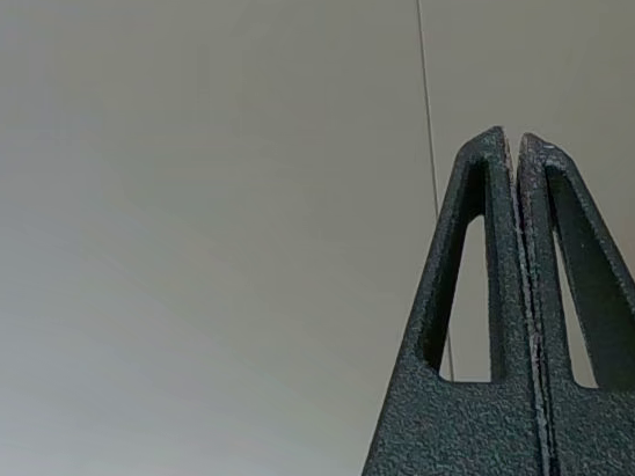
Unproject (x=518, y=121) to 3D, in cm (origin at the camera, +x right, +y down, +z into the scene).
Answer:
(8.6, -5.0, 31.1)

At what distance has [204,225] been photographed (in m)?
0.42

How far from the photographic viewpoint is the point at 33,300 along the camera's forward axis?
0.53 meters

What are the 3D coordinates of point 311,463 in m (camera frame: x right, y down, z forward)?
(-0.002, 0.180, 0.626)

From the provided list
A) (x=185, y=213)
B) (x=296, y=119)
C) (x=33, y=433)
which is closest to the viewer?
(x=296, y=119)

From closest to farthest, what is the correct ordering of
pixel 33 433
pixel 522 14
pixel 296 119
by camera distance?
pixel 522 14 < pixel 296 119 < pixel 33 433

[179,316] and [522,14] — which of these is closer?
[522,14]

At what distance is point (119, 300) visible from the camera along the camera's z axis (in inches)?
19.97

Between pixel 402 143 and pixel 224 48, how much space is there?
0.286 feet

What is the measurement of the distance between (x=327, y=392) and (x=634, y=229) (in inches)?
10.21

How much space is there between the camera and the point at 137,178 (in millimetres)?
410

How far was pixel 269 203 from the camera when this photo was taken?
396 millimetres

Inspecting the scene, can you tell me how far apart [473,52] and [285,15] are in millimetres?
77

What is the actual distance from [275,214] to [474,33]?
0.516ft

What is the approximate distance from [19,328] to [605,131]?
0.43m

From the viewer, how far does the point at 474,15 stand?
280mm

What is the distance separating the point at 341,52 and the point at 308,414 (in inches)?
12.74

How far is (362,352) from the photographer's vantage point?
0.48 meters

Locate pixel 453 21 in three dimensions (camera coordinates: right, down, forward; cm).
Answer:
(5.3, -8.4, 28.5)

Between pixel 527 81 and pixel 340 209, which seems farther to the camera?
pixel 340 209

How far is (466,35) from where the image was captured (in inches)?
11.32

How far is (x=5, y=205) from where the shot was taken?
46.0cm

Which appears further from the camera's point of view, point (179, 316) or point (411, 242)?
point (179, 316)
